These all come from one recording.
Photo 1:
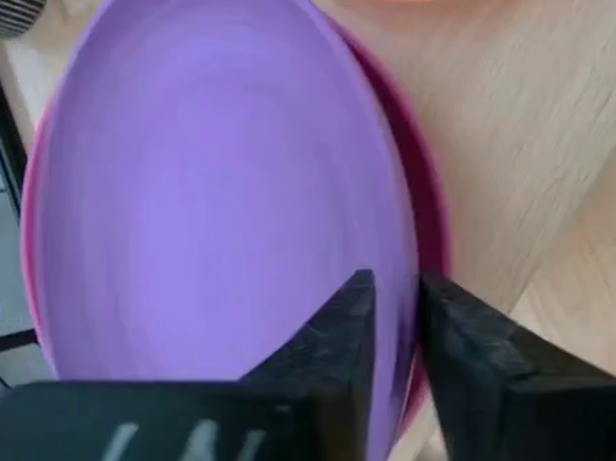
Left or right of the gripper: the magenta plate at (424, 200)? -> right
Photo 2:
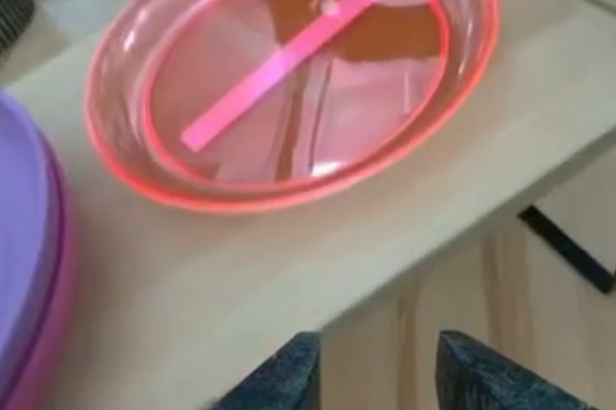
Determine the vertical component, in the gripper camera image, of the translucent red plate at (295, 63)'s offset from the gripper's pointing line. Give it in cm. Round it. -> 5 up
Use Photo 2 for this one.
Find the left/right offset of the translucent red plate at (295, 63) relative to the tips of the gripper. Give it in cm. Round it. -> 2 left
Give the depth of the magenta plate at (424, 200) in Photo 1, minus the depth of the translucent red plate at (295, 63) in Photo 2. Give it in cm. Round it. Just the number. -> -9
